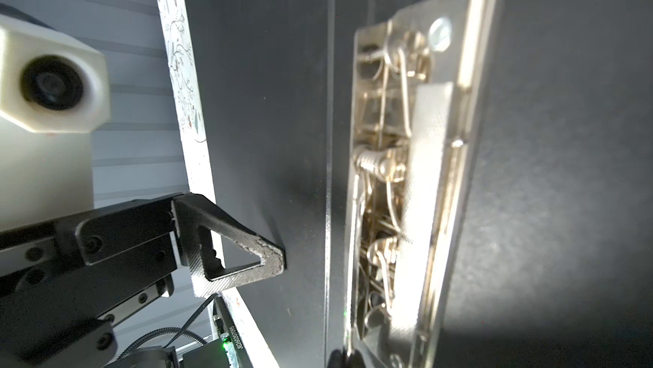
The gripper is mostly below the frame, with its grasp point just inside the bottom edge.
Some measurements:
1. Are my fingertips within 9 centimetres of the metal clip at pixel (406, 196)?
Yep.
